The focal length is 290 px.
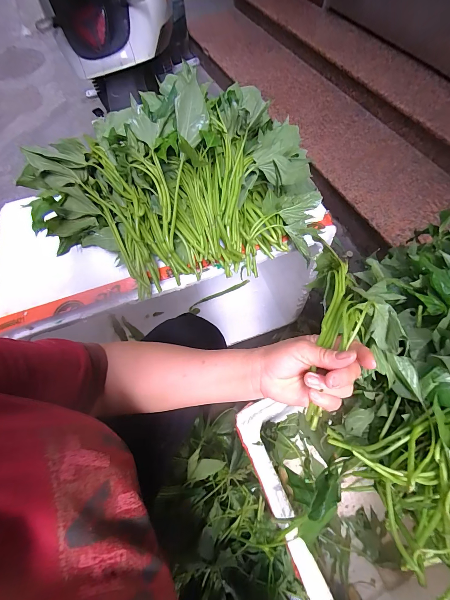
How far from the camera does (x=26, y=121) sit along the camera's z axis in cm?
131.8

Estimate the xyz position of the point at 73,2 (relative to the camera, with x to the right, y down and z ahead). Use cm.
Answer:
(-36.4, -71.9, 68.7)

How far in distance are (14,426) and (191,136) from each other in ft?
1.356

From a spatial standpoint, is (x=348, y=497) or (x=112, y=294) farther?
(x=348, y=497)

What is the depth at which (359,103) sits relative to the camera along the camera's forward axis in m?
1.145

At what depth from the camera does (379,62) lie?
1.128m

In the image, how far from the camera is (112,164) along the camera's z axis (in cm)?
45.0

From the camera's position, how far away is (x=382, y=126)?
1.076 metres

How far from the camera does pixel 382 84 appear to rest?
3.478ft

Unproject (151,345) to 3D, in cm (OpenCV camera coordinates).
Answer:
(-9.4, 5.8, 37.0)

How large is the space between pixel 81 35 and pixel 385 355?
3.236 feet

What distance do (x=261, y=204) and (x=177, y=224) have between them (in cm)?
14.5

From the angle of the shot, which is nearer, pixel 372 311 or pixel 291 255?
pixel 372 311

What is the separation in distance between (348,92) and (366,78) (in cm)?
7.8

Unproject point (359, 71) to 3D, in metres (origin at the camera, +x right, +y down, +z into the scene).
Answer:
(0.541, -0.917, 1.123)

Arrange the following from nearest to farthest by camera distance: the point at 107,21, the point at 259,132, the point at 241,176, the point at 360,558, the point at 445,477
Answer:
the point at 445,477
the point at 241,176
the point at 259,132
the point at 360,558
the point at 107,21

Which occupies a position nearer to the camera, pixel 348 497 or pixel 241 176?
pixel 241 176

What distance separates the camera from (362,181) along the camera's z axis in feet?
3.118

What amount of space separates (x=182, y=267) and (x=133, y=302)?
0.336 feet

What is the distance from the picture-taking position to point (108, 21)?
29.49 inches

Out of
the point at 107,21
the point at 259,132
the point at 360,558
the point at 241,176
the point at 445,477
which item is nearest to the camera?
the point at 445,477

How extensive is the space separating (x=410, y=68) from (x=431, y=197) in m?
0.643

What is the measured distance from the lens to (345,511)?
25.42 inches
